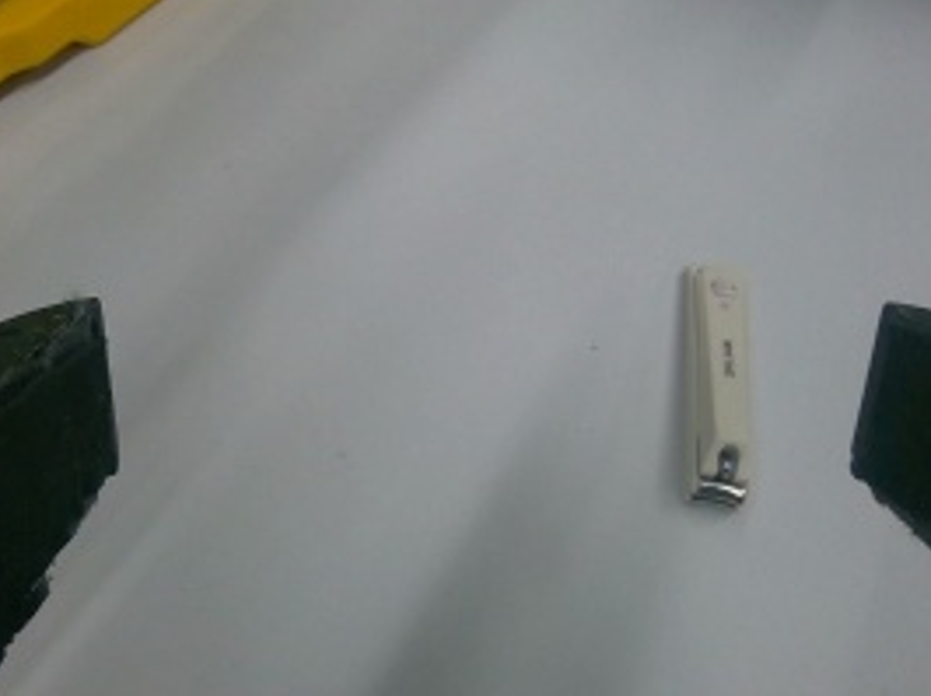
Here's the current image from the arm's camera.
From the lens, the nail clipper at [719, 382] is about 18.9 cm away.
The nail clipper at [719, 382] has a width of 1.5 cm.
